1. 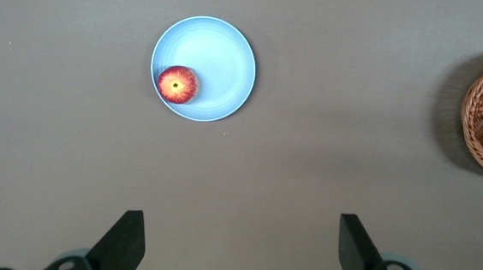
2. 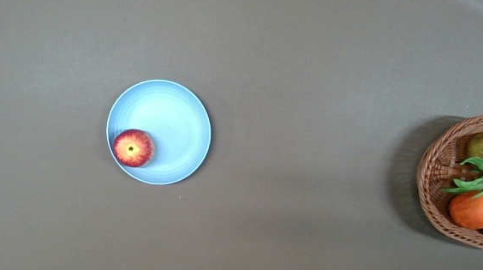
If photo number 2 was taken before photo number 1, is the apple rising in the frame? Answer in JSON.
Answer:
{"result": "yes"}
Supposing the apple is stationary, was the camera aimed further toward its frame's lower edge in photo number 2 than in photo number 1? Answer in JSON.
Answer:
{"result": "no"}
